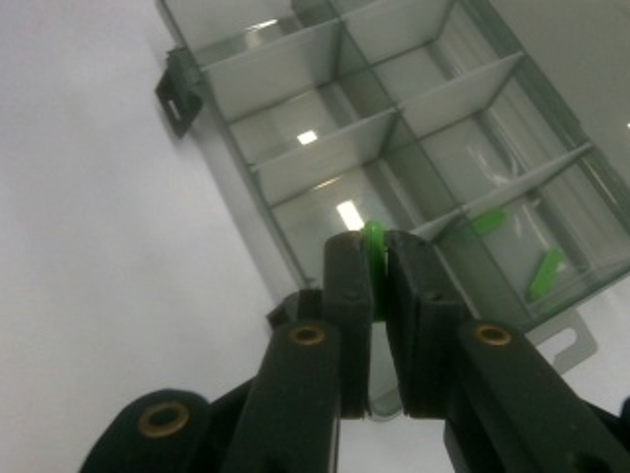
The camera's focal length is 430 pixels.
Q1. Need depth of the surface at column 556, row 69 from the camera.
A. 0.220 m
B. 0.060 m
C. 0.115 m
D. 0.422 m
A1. A

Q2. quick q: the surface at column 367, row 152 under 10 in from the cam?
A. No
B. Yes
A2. B

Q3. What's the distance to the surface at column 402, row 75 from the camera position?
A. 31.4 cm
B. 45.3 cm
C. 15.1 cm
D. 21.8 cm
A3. D

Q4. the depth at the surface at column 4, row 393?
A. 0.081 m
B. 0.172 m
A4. B

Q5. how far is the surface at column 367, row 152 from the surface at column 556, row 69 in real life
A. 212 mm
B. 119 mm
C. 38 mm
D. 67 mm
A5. B

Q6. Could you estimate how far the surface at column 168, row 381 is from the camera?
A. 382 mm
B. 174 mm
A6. B

